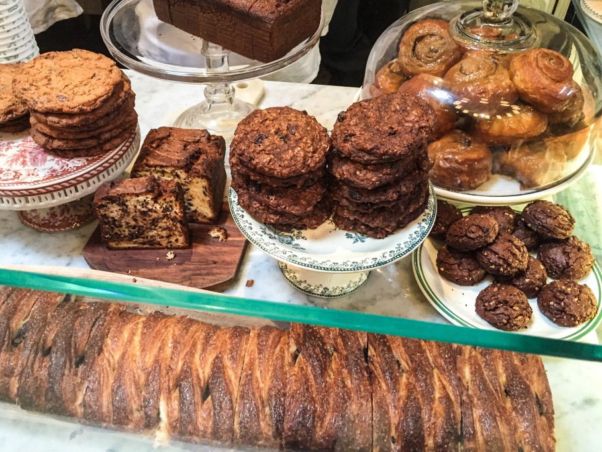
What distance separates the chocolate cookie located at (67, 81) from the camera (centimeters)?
101.0 cm
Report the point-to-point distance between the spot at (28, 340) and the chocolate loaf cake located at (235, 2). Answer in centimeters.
48.4 cm
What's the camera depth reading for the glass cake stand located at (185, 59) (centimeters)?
117.5 cm
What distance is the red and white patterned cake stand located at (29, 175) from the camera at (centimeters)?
99.9 cm
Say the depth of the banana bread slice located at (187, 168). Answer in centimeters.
105.8 cm
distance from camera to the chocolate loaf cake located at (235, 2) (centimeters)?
107.7 cm
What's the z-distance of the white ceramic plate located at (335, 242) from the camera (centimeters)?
91.0 cm
